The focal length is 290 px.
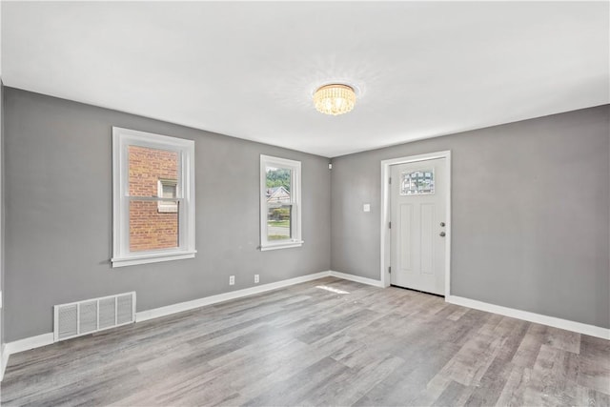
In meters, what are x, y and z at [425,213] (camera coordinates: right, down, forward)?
(1.91, 0.17, 4.56)

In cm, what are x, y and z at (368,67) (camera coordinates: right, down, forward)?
(49, -106, 225)

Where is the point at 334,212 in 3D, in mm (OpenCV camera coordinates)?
(586, 173, 5812)

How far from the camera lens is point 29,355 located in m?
2.58

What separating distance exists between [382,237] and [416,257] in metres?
0.62

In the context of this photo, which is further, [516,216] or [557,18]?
[516,216]

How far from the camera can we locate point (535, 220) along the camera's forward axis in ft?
11.2

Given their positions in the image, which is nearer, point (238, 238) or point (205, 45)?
point (205, 45)

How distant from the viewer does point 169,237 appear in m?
3.77

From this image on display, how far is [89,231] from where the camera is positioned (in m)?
3.04

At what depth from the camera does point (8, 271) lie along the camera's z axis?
103 inches

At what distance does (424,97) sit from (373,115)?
642 mm

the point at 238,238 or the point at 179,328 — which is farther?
the point at 238,238

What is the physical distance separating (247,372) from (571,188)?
383 centimetres

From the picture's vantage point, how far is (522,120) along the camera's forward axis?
3.50 meters

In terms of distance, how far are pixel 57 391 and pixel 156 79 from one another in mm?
2504

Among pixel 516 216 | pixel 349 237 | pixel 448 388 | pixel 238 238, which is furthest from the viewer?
pixel 349 237

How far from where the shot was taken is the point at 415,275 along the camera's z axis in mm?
4711

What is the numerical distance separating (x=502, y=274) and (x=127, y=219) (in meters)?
4.62

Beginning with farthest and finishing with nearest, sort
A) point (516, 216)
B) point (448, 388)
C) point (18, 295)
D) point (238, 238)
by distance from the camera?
point (238, 238)
point (516, 216)
point (18, 295)
point (448, 388)

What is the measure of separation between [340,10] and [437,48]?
798mm

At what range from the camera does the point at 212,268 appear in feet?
13.2

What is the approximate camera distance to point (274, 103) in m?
2.99
